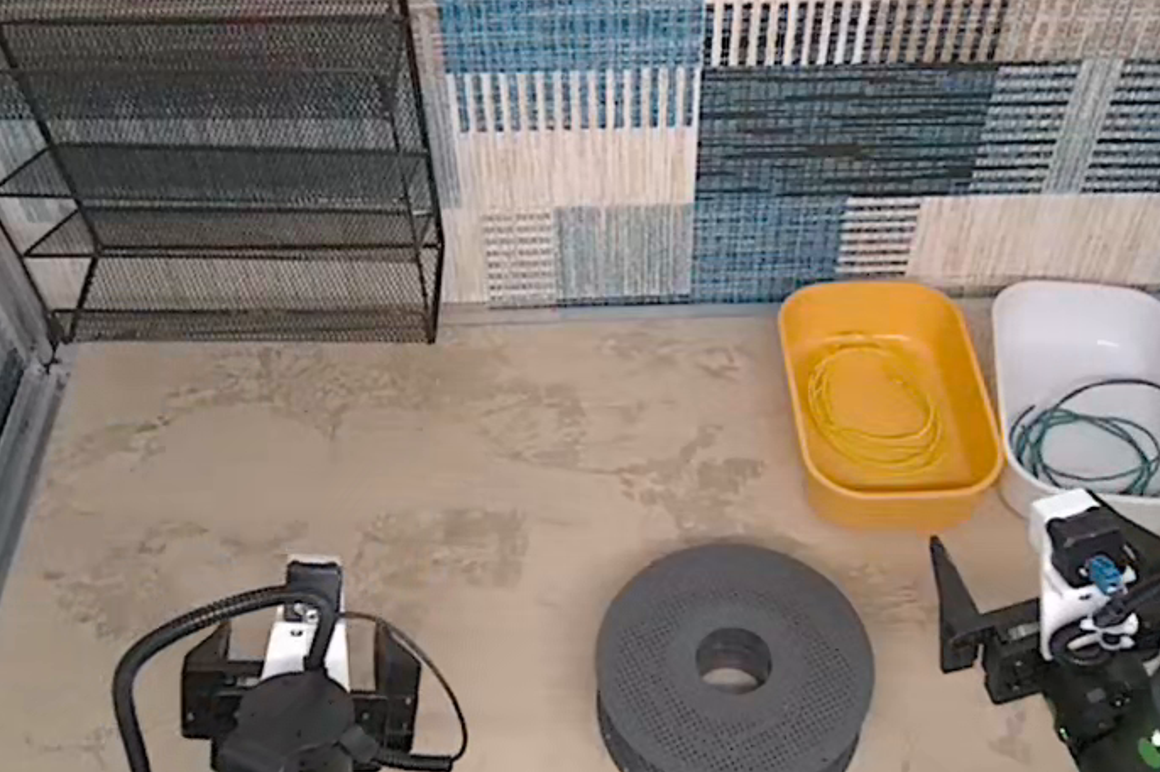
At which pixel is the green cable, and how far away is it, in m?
(1106, 436), 1.136 m
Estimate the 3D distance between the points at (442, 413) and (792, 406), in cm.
31.9
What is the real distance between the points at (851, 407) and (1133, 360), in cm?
27.1
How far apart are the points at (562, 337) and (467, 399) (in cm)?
12.5
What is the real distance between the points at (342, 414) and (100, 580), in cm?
25.0
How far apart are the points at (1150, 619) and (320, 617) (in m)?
0.45
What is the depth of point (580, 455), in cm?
113.6
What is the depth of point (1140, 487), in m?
1.11
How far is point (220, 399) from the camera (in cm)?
117.7
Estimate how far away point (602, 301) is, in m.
1.27
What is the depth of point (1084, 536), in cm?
65.2
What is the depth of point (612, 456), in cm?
113.4
